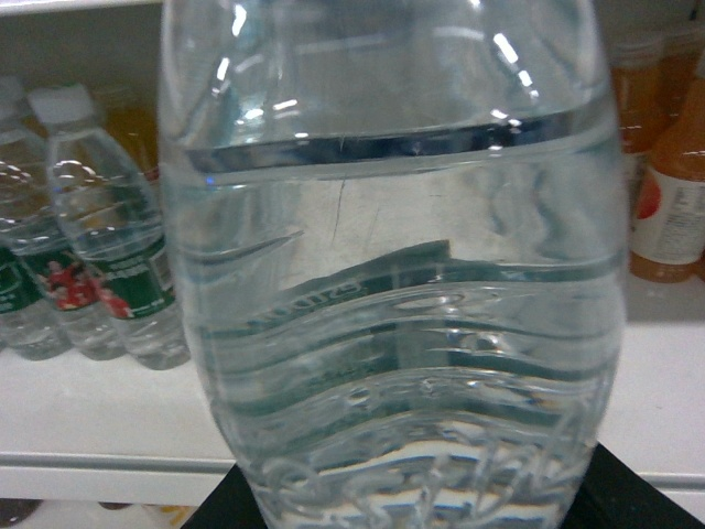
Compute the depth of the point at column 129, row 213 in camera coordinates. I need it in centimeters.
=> 30.0 centimetres
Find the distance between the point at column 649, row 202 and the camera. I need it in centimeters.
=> 38.6 centimetres
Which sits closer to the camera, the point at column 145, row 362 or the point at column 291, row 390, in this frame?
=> The point at column 291, row 390
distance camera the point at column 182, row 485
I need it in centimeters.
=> 30.7 centimetres
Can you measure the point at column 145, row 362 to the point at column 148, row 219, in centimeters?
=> 13.4 centimetres
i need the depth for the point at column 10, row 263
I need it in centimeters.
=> 34.5 centimetres
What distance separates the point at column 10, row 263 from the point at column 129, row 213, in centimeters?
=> 13.2 centimetres
